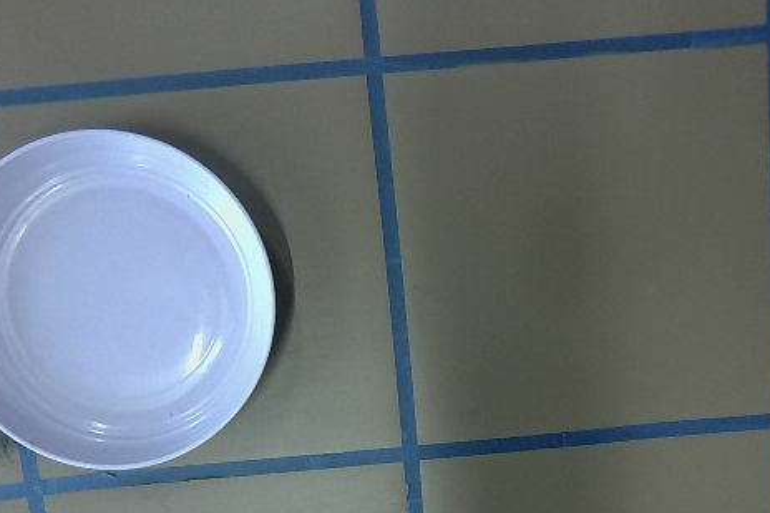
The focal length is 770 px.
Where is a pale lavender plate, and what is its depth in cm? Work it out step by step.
Pixel: (103, 299)
Endpoints: (17, 443), (192, 157)
Span in the image = √((192 − 17)² + (443 − 157)²) = 335 px
Real span ≈ 20.2 cm
Depth = focal length × real span ÷ span in the image = 770 × 20.2 ÷ 335 = 46.4 cm
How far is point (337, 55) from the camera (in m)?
0.462
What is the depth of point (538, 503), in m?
0.497
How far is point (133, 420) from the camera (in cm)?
48.0
